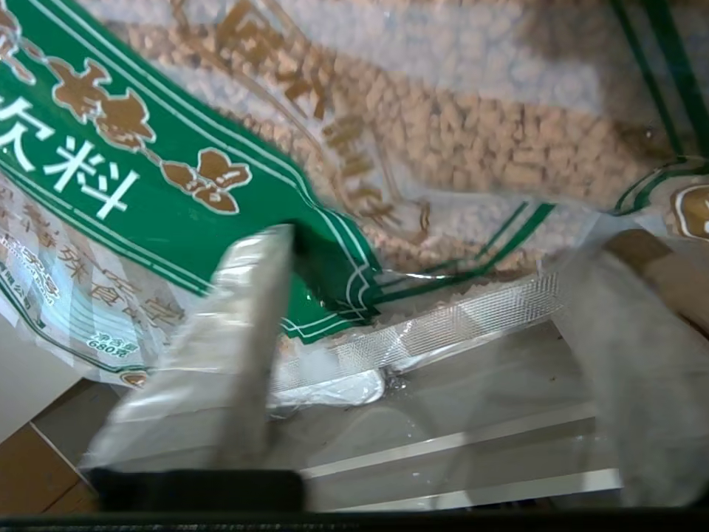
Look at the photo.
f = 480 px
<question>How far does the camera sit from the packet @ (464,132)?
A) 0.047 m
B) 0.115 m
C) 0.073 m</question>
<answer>C</answer>
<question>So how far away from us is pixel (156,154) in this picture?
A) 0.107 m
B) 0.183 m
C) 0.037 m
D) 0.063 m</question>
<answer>A</answer>
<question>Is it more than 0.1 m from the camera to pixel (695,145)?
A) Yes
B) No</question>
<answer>B</answer>
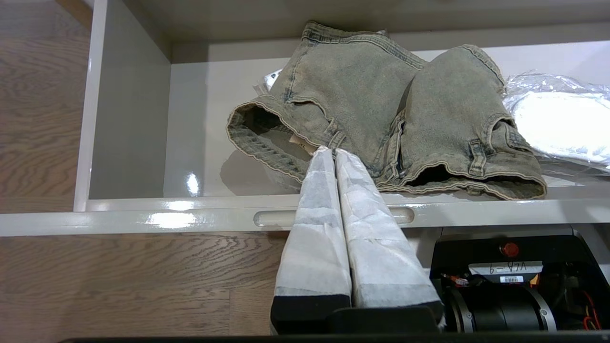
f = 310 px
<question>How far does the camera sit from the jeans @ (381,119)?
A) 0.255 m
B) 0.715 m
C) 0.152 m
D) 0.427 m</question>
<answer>D</answer>
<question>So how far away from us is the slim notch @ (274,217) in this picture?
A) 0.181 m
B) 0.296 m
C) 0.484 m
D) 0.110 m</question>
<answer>B</answer>
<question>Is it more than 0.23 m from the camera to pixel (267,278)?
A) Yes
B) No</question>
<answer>A</answer>
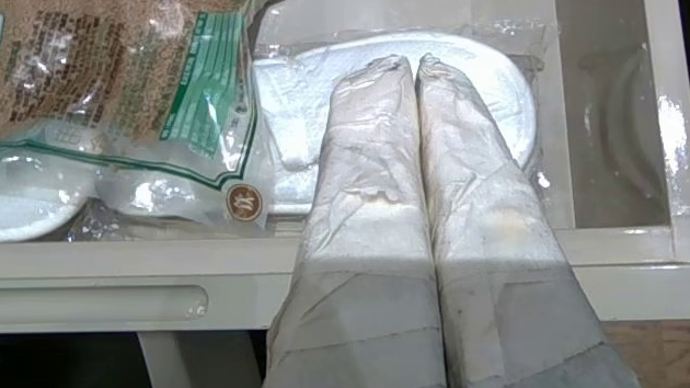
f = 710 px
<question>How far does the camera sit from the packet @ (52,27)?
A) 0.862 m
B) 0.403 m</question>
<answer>B</answer>
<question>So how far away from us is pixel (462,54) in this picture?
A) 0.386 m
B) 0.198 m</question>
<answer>A</answer>
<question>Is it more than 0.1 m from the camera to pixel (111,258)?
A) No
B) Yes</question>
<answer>B</answer>
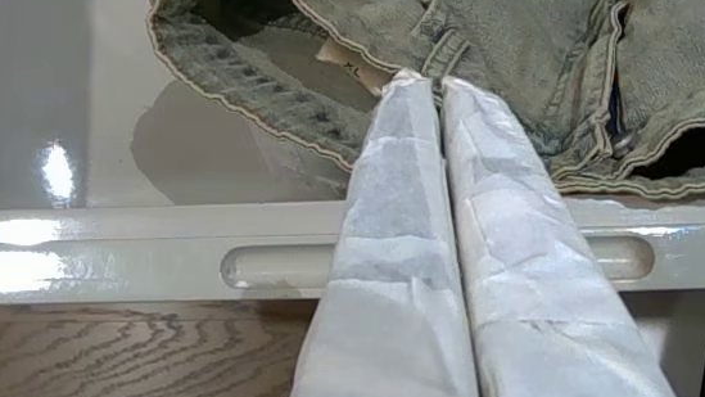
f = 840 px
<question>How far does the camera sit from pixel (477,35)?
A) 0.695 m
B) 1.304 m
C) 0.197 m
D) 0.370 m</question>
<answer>D</answer>
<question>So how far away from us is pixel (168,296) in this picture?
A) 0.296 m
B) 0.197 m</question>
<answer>A</answer>
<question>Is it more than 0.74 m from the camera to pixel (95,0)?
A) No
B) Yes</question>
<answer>A</answer>
